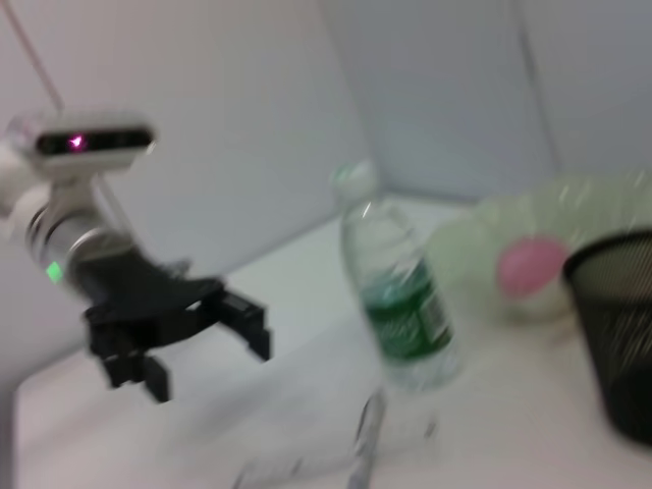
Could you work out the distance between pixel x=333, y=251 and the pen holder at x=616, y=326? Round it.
around 54 cm
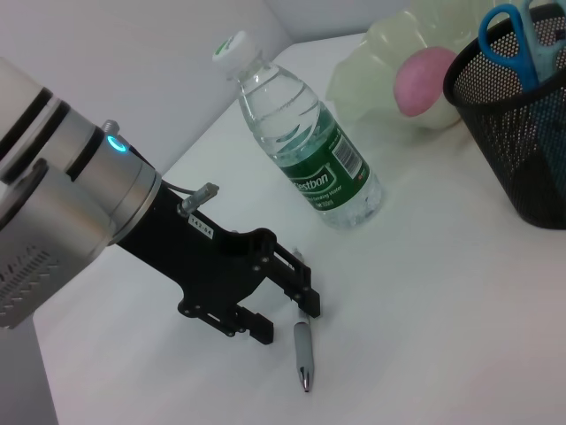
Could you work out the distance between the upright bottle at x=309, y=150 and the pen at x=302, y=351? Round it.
around 15 cm
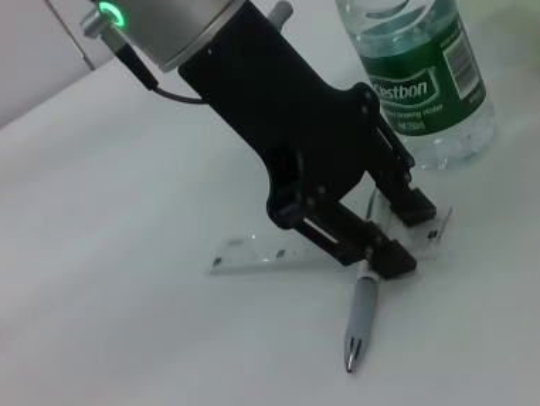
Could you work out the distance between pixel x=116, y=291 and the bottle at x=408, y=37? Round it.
around 24 cm
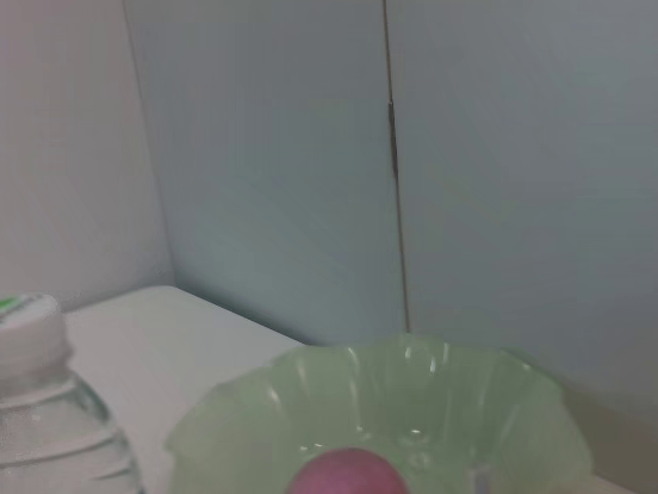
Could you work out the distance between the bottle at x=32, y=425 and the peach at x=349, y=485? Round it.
around 14 cm
